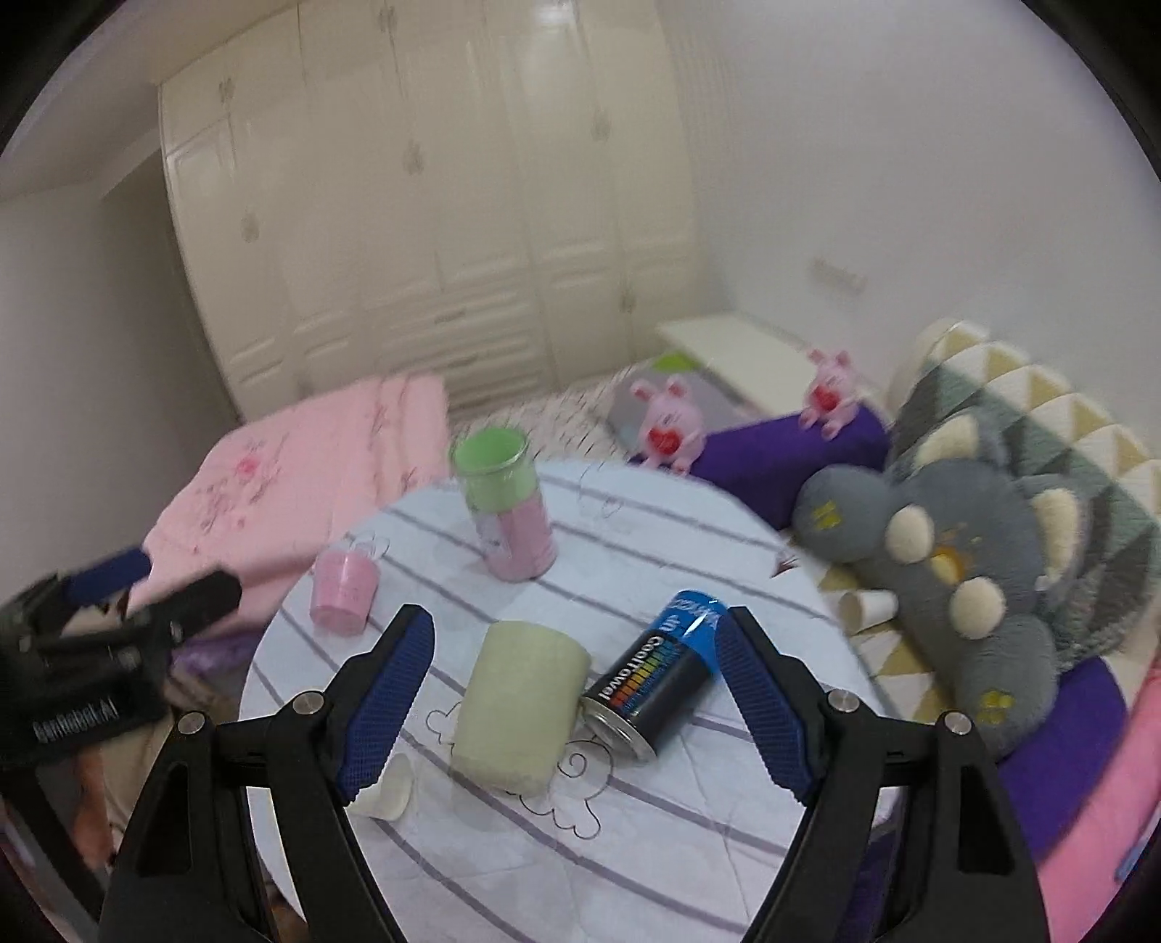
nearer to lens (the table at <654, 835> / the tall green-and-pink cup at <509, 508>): table
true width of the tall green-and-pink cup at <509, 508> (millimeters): 61
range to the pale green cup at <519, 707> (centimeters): 24.6
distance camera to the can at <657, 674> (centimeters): 25.1
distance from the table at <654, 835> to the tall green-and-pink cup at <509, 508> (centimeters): 26.8
